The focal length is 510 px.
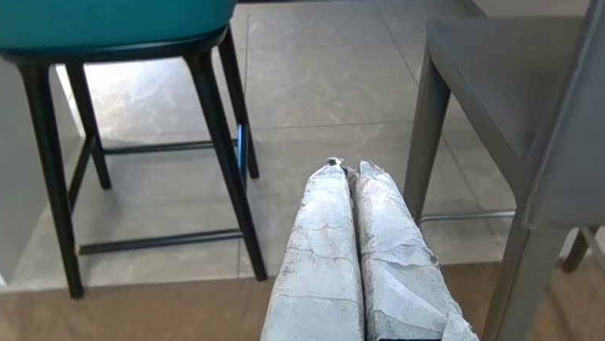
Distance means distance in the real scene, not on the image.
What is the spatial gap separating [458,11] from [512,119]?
6.716 ft

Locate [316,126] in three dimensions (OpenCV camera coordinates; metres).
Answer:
(0.045, -0.139, 1.627)

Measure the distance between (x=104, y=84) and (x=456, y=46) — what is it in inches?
59.67

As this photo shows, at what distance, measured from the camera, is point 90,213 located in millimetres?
1294

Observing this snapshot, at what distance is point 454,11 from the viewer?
2.39 metres

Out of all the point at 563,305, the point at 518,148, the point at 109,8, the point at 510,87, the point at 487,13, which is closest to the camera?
the point at 518,148

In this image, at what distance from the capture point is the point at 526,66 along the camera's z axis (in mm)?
631

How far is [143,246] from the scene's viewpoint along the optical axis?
103.3cm

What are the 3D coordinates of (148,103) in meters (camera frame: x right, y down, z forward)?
(-0.529, -0.227, 1.747)

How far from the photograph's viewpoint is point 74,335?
3.290 feet

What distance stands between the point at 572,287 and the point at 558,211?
0.77m

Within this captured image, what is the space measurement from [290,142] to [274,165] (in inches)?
4.92

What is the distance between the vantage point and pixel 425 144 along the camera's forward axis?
2.828 feet

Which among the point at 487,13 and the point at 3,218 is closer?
the point at 3,218

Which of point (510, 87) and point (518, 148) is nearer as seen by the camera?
point (518, 148)

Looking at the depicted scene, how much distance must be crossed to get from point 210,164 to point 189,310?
51.8 centimetres

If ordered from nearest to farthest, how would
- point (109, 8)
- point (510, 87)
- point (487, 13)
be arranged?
point (510, 87)
point (109, 8)
point (487, 13)

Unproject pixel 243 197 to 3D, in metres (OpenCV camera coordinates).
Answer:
(-0.116, 0.055, 1.000)

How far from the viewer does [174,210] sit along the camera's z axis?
4.282 ft

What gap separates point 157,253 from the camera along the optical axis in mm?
1183

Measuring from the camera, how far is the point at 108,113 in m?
1.70

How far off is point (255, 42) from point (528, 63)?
163.7 cm

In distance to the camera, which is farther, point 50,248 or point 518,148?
point 50,248
